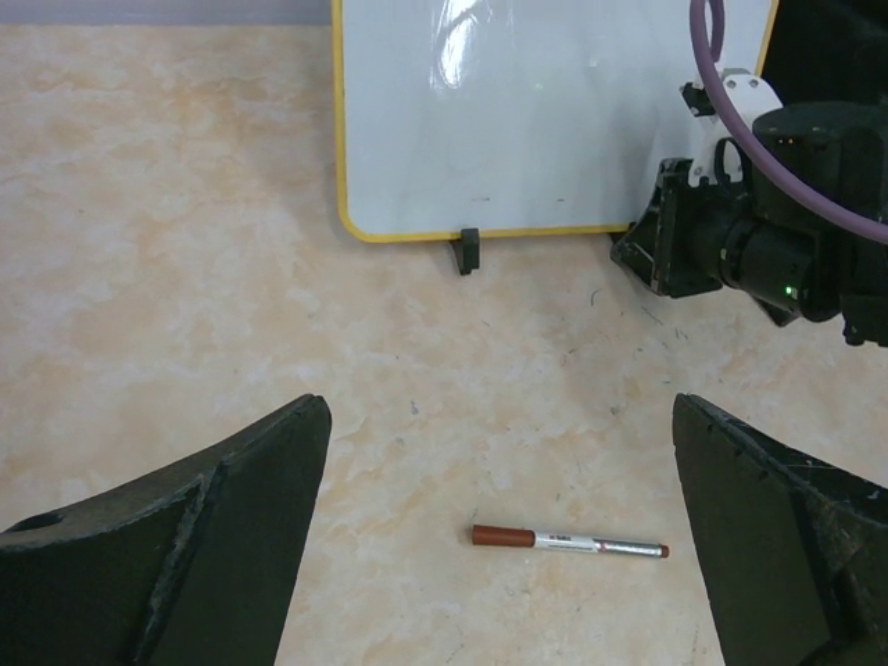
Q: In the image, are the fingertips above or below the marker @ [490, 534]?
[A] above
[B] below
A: [A]
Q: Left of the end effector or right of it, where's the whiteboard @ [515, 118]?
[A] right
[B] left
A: [A]
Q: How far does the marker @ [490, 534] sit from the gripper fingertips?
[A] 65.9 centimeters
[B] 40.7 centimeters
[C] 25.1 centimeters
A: [C]
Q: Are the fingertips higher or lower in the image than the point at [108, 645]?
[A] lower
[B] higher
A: [B]
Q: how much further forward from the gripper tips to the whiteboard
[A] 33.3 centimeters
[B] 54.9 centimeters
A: [A]
